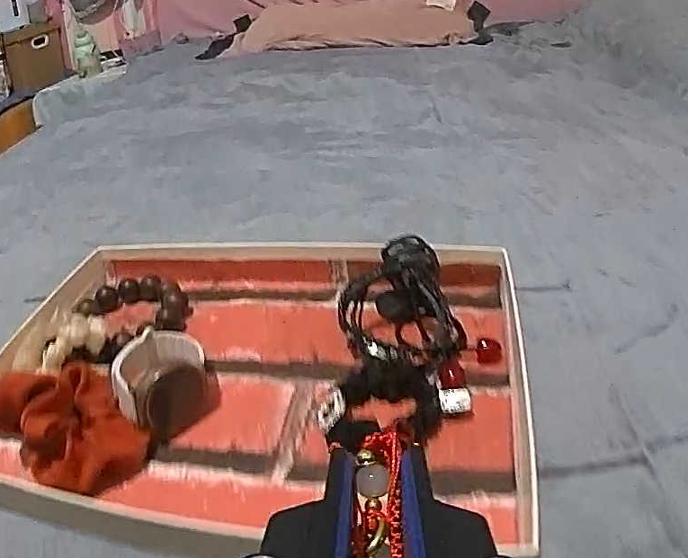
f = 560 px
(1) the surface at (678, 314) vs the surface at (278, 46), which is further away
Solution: The surface at (278, 46)
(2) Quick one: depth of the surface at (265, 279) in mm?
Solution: 422 mm
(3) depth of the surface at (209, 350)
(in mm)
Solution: 359 mm
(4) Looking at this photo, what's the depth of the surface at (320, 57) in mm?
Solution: 1242 mm
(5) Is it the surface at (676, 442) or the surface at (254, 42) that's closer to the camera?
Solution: The surface at (676, 442)
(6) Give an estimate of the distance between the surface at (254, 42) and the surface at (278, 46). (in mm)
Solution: 103 mm
